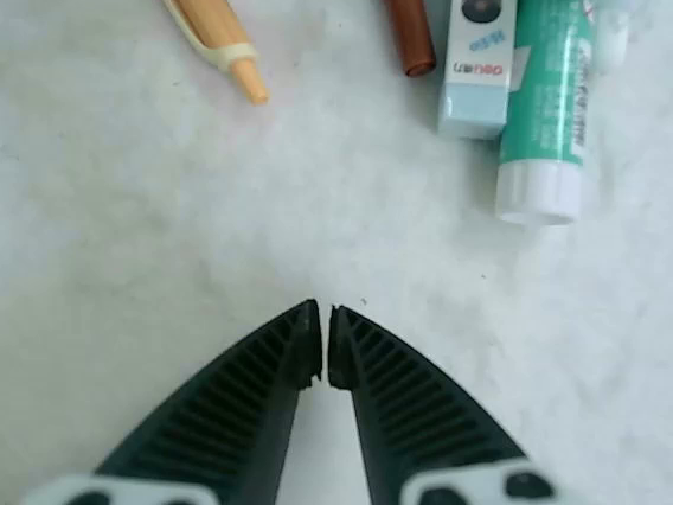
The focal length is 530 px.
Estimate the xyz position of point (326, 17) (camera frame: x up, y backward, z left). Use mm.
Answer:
(61, -140, 3)

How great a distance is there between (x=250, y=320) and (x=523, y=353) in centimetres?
6.7

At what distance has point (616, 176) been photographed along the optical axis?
0.131 metres

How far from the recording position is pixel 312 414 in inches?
5.14

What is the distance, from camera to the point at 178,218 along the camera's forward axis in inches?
5.34

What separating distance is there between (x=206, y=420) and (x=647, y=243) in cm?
11.0

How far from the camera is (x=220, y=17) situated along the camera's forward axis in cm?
13.0

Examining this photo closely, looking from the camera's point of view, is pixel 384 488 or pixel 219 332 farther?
pixel 219 332

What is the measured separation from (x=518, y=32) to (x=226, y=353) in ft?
0.315

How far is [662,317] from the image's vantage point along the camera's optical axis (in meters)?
0.127

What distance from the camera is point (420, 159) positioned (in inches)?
5.27

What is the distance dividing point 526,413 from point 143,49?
0.437ft

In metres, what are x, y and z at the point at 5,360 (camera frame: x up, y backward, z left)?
(-0.027, -0.136, 0.081)

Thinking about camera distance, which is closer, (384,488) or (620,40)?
(384,488)

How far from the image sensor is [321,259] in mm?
132

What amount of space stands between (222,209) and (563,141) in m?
0.082

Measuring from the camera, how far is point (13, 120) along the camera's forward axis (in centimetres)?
14.2

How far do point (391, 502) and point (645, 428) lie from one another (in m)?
0.080

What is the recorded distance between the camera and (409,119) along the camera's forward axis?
0.444 feet

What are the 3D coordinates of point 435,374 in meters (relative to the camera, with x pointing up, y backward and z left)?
(-0.024, -0.104, -0.019)
